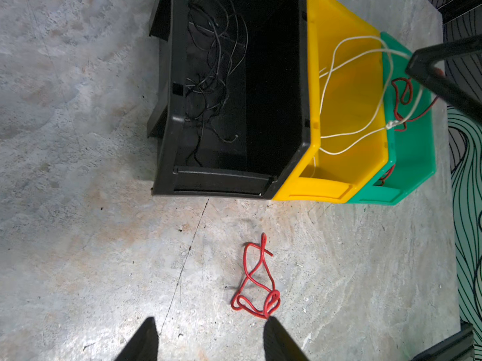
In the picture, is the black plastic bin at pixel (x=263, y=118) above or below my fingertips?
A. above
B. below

A. above

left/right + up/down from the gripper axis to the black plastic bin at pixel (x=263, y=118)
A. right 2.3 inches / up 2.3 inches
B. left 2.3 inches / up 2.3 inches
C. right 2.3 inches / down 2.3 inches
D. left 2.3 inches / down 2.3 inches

A. right 2.3 inches / up 2.3 inches

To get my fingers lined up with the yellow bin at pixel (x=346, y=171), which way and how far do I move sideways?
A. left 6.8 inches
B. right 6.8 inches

B. right 6.8 inches

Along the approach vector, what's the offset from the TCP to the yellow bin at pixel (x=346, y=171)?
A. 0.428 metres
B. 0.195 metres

B. 0.195 metres

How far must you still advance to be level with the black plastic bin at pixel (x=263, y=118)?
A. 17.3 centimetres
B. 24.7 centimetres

A. 17.3 centimetres

